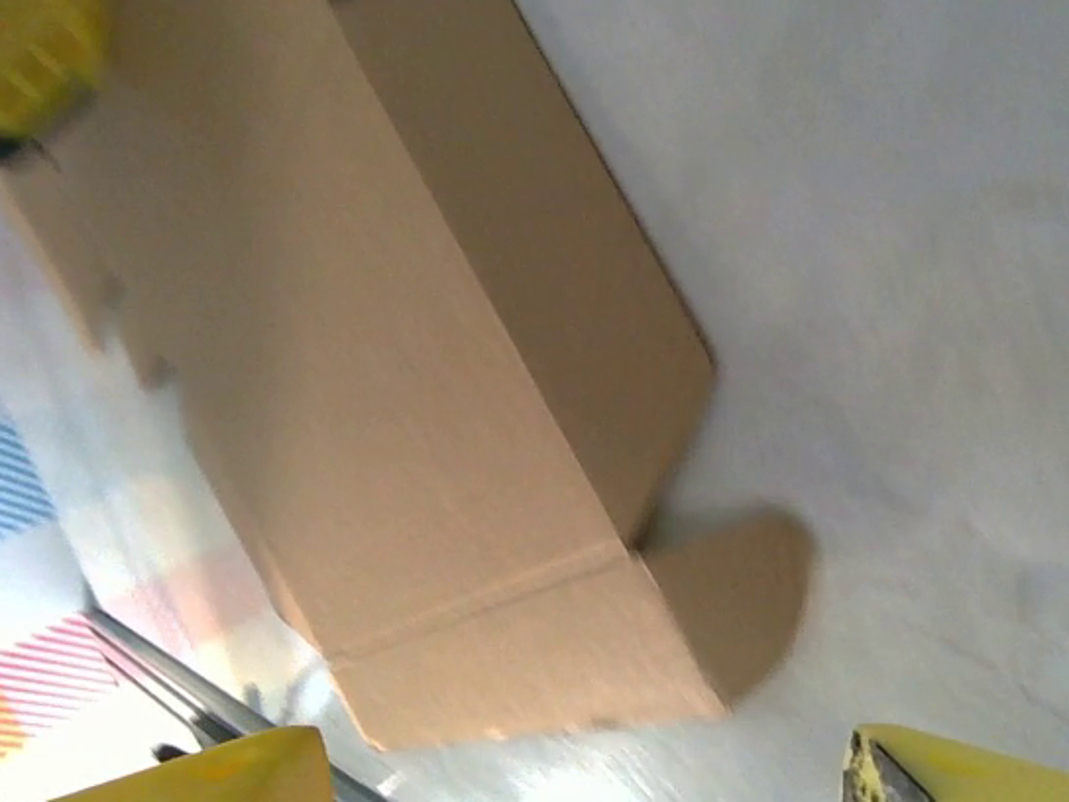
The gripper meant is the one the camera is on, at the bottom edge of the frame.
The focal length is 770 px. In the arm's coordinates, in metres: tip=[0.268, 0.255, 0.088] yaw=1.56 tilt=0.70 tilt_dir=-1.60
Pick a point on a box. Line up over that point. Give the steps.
Box: at (352, 215)
Where the gripper would land: (834, 530)
Error right in the picture ~ -0.134 m
Error up in the picture ~ 0.048 m
Picture right, in the arm's axes = (cos(yaw), sin(yaw)) = (cos(1.56), sin(1.56)) = (0.011, 1.000)
Picture up, in the arm's axes = (-sin(yaw), cos(yaw)) = (-1.000, 0.011)
Move = error right * picture right + error up * picture up = -0.134 * (0.011, 1.000) + 0.048 * (-1.000, 0.011) = (-0.049, -0.133) m
Goal = tip + move = (0.268, 0.255) + (-0.049, -0.133) = (0.219, 0.122) m
Distance to move = sqrt((-0.049)**2 + (-0.133)**2) = 0.142 m
Lined up to begin with (within 0.02 m)? 0.142 >= 0.02, so no
